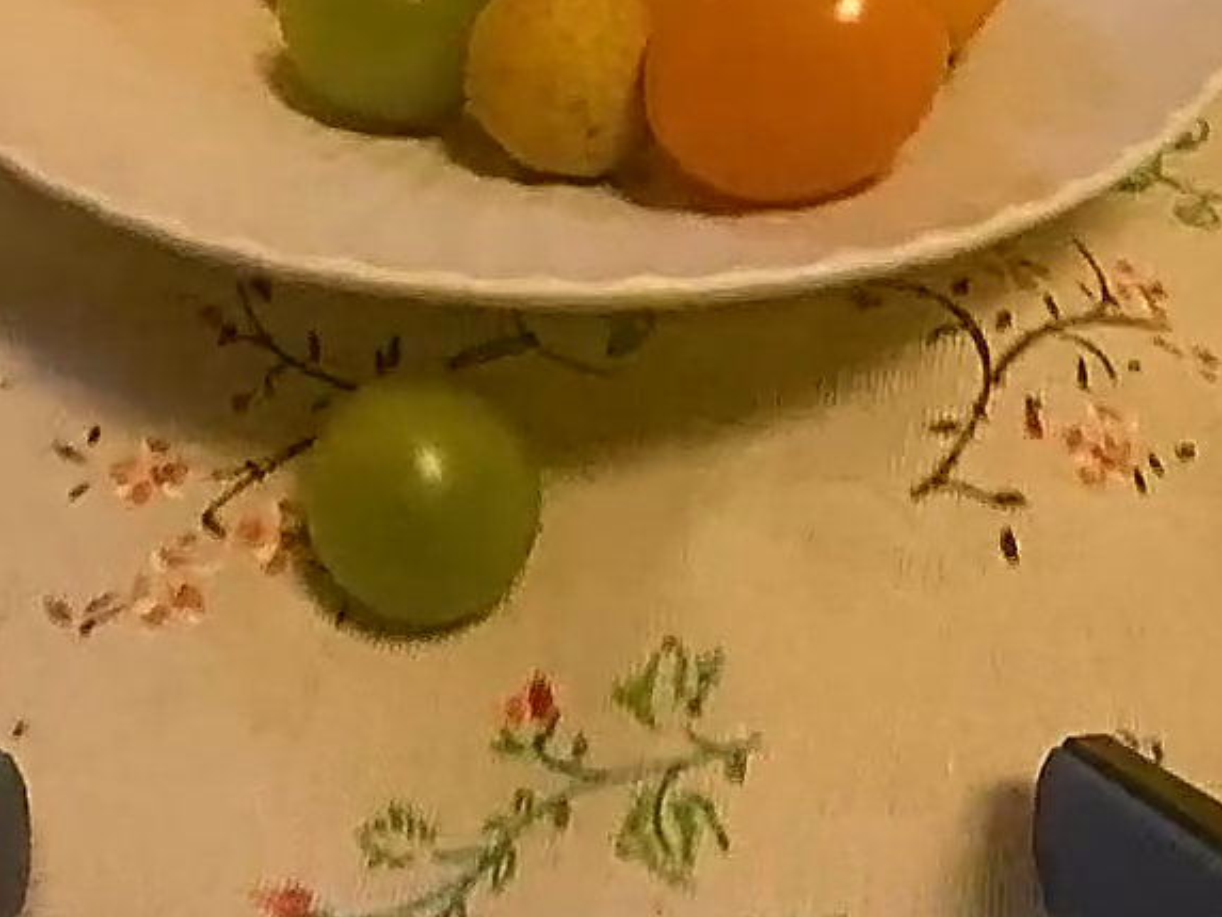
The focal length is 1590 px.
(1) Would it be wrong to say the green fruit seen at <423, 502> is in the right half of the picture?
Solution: yes
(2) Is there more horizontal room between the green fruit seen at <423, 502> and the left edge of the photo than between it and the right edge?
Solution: no
